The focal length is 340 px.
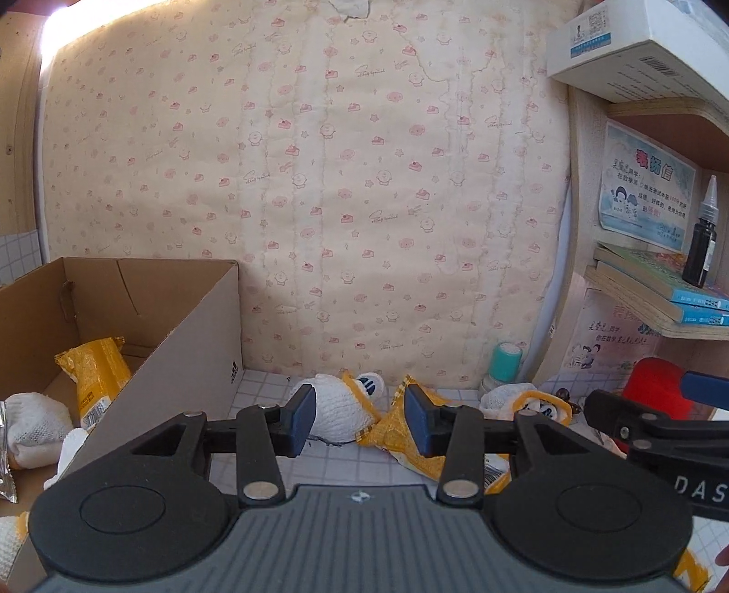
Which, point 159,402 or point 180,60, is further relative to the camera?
point 180,60

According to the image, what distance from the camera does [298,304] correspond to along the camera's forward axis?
303mm

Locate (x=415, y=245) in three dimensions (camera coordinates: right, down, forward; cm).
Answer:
(4.6, -5.2, 27.5)

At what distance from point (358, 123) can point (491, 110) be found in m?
0.108

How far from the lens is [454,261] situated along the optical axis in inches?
10.91

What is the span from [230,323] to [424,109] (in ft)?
0.773

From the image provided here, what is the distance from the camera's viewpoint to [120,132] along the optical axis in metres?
0.235

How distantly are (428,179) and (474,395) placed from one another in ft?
0.703

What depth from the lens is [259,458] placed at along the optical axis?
72 mm

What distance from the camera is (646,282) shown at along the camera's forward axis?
176 millimetres

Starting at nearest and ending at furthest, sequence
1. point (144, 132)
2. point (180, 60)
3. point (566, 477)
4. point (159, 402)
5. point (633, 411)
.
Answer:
point (566, 477) < point (633, 411) < point (159, 402) < point (180, 60) < point (144, 132)

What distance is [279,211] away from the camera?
10.48 inches

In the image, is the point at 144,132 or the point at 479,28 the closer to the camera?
the point at 479,28

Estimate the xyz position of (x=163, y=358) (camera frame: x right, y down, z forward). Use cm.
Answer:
(-10.1, 2.6, 15.2)

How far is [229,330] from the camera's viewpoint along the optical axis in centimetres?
27.3

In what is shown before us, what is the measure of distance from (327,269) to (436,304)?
10.0 centimetres

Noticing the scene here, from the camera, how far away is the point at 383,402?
1.012ft

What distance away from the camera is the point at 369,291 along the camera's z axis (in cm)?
29.4

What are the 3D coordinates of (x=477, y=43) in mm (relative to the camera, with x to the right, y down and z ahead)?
(94, -211, 197)

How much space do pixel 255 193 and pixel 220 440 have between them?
0.223m

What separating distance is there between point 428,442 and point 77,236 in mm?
405

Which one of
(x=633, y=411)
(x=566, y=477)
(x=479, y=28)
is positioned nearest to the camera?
(x=566, y=477)

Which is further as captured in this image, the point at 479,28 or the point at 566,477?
the point at 479,28
